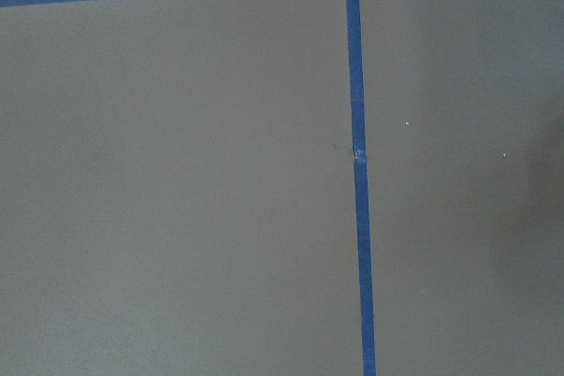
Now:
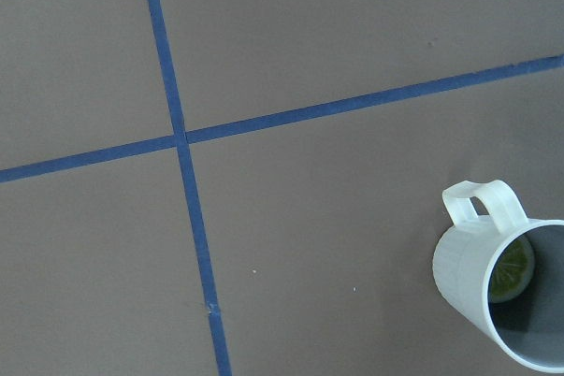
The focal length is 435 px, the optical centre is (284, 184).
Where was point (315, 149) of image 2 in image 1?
[489, 5]
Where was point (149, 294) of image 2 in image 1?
[297, 131]
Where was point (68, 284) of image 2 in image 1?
[217, 111]
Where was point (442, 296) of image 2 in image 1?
out of view
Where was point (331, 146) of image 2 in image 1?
[506, 4]
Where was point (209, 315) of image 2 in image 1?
[355, 161]
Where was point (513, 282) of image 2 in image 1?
out of view
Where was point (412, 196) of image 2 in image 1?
out of view
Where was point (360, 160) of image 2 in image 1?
[533, 23]
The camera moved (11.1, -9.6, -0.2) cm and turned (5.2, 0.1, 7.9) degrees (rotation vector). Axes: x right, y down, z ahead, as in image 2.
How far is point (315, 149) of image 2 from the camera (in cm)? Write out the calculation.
Match in image 1: (489, 5)
Lens distortion: small
Without the rotation = (489, 5) rotated by (-5.2, -0.1, -7.9) degrees = (458, 25)
Disparity in x = 458 - 315 = 143 px
Pixels from centre = 458 - 284 = 174 px
Depth = (focal length * move right - pixels from centre * move ahead) / disparity = (435 * 11.1 - 174 * (-0.2)) / 143 = (4828.5 - (-34.8)) / 143 = 4863.3 / 143 = 34.0 cm
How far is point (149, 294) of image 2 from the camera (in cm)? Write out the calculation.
Match in image 1: (297, 131)
Lens distortion: small
Without the rotation = (297, 131) rotated by (-5.2, -0.1, -7.9) degrees = (292, 169)
Disparity in x = 292 - 149 = 143 px
Pixels from centre = 292 - 284 = 8 px
Depth = (focal length * move right - pixels from centre * move ahead) / disparity = (435 * 11.1 - 8 * (-0.2)) / 143 = (4828.5 - (-1.6)) / 143 = 4830.1 / 143 = 33.8 cm
